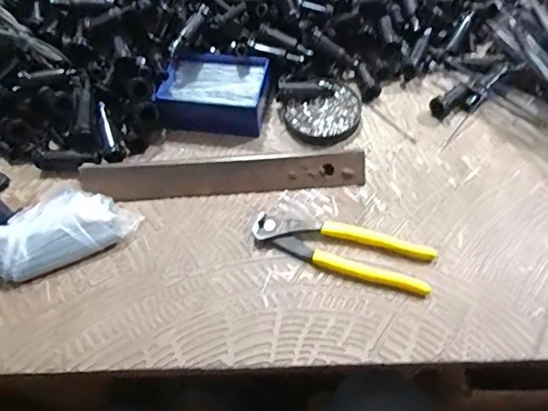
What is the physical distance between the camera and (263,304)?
438 millimetres

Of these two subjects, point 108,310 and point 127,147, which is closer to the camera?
point 108,310

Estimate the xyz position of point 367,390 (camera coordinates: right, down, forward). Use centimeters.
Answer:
(20.1, 39.9, 105.2)

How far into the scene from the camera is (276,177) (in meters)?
0.503

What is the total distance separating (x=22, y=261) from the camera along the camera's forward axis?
17.87 inches

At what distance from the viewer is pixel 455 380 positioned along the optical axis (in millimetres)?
955

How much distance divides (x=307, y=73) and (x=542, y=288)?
1.098 ft

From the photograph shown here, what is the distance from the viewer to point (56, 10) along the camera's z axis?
557 mm

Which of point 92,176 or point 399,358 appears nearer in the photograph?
point 399,358

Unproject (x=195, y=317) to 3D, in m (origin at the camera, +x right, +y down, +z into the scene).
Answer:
(-0.069, 0.099, 0.435)

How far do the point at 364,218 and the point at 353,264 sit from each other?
0.057m

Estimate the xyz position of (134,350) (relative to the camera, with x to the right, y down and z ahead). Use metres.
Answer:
(-0.118, 0.123, 0.421)

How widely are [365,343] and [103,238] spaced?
26.0 cm

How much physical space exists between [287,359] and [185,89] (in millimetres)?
313

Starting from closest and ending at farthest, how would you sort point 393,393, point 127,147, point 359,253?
point 359,253
point 127,147
point 393,393

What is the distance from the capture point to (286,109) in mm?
555

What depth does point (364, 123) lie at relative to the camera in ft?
1.791

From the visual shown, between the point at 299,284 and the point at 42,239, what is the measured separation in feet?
0.786

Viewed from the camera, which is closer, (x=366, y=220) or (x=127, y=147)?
(x=366, y=220)

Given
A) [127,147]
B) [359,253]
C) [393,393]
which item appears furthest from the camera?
[393,393]

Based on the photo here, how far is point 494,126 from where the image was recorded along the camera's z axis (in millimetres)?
536

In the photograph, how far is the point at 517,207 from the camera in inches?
18.81

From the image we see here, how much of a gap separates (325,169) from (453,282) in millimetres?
164
